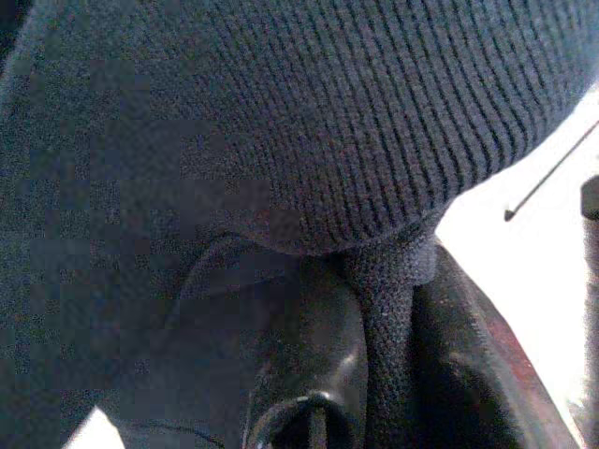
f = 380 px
- camera depth of the surface at <235, 226>: 8.2 cm
- the surface at <249, 177> distance to camera: 6.7 cm
- the surface at <412, 281> depth (from camera): 6.4 cm
- range to the surface at <408, 372>: 6.2 cm
- the surface at <416, 233> camera depth: 6.4 cm
- the surface at <313, 297> distance from viewpoint: 6.3 cm
